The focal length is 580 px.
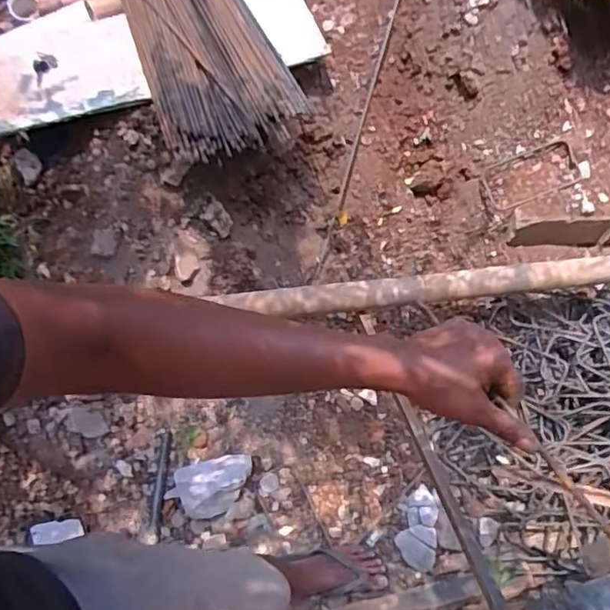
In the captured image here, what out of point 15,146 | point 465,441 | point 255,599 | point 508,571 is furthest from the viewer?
point 15,146

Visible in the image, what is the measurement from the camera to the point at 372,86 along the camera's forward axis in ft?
5.244

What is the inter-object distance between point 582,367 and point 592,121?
685mm

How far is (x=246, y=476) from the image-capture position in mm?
1419

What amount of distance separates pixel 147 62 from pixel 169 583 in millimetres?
1200

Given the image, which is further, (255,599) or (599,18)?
(599,18)

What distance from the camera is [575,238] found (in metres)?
1.565

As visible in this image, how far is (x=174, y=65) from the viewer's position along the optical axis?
1441 millimetres

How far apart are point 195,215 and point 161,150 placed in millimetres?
155

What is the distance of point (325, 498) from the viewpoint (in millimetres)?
1434

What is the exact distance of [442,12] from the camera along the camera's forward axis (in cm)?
157.6

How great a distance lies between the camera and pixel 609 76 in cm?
162.9

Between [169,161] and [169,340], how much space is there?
105.5 centimetres

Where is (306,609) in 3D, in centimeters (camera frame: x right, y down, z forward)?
(0.4, 74.0, 131.2)

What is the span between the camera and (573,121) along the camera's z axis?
158.2cm

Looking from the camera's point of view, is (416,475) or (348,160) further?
(348,160)

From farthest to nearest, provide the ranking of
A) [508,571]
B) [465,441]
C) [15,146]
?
[15,146] → [465,441] → [508,571]

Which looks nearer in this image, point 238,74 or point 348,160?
point 238,74

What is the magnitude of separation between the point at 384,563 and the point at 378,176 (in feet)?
3.277

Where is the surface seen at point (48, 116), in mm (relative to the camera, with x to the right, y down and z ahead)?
(-558, -399, 1416)

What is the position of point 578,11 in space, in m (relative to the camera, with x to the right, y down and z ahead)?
(0.694, -0.720, 1.525)

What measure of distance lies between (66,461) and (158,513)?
0.269 meters

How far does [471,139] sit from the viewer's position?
63.18 inches
